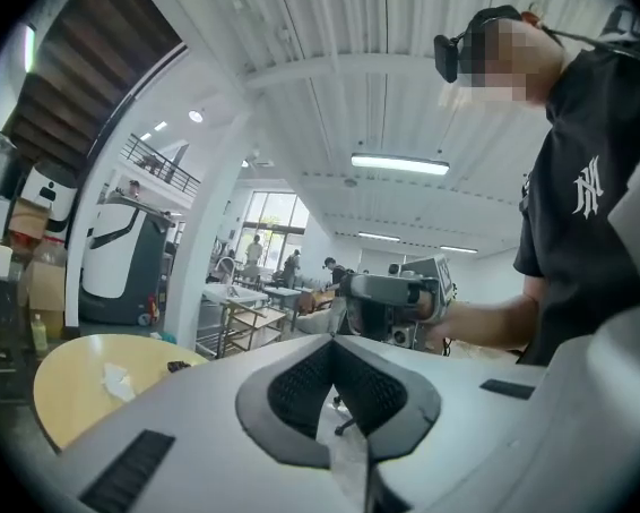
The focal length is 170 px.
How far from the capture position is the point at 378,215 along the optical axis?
4.066m

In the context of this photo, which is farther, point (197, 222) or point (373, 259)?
point (373, 259)

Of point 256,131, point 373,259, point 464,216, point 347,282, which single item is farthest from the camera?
point 373,259

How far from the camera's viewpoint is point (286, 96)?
1.454 m

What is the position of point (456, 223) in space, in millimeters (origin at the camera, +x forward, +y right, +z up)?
(3310, 3219, 752)

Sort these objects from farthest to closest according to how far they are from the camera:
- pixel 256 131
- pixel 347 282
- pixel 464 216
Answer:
1. pixel 464 216
2. pixel 256 131
3. pixel 347 282

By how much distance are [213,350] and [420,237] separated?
493.7 centimetres

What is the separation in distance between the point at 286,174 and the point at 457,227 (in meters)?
4.065

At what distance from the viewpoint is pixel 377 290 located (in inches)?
7.21

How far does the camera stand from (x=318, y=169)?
2.731 meters

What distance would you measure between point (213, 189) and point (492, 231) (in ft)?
18.113

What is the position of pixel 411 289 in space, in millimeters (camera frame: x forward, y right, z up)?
(198, 114, -43)

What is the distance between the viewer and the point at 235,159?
1.463 metres

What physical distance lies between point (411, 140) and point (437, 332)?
2.289 m

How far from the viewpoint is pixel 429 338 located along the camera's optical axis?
227 mm

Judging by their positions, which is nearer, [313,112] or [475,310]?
[475,310]

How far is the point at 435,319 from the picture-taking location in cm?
21.0

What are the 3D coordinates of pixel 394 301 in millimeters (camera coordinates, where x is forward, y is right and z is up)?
(186, 86, -54)

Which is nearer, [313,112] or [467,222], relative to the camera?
[313,112]

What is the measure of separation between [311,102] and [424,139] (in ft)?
4.576

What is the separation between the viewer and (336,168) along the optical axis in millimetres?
2606

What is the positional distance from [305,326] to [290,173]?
278.3cm

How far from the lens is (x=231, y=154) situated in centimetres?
139.6
